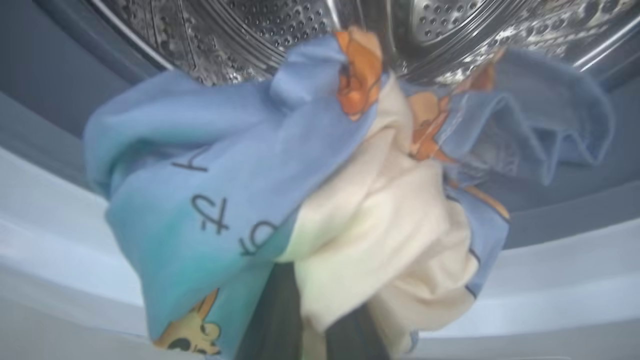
The distance from the camera to the surface at (549, 282) comes out to 121 mm.
The z-distance from the camera to the surface at (500, 309) is 131 mm.
The distance separating the surface at (549, 282) and the surface at (500, 309) is roughly 28 mm.
